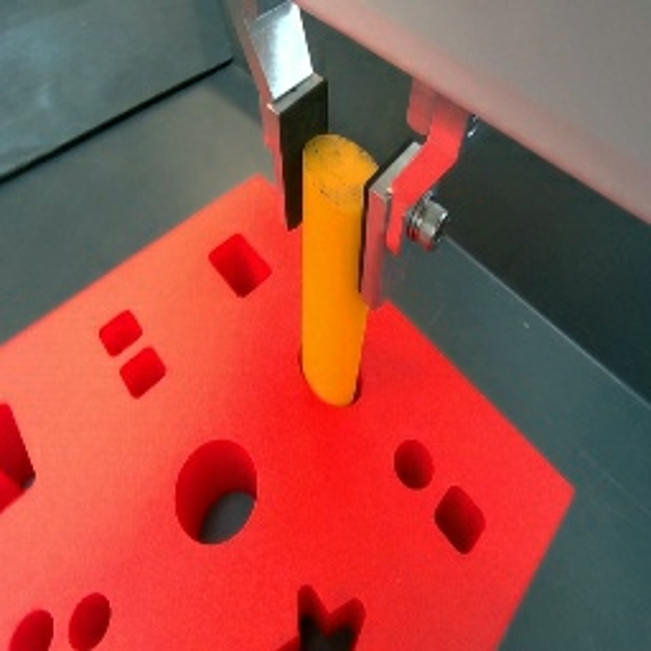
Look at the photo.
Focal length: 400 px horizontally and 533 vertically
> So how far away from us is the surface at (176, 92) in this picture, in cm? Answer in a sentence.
The surface at (176, 92) appears at a camera distance of 41.0 centimetres.
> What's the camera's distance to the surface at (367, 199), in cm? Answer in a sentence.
The z-distance from the camera to the surface at (367, 199) is 11.7 centimetres.
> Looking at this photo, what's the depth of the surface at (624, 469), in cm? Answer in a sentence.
The surface at (624, 469) is at a depth of 23.1 centimetres.
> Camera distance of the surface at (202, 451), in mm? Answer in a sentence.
Along the camera's viewing axis, the surface at (202, 451) is 182 millimetres out.
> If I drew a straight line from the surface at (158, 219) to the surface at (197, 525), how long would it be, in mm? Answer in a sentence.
Taking depth into account, the surface at (158, 219) and the surface at (197, 525) are 195 millimetres apart.
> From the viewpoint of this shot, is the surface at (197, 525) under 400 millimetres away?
yes
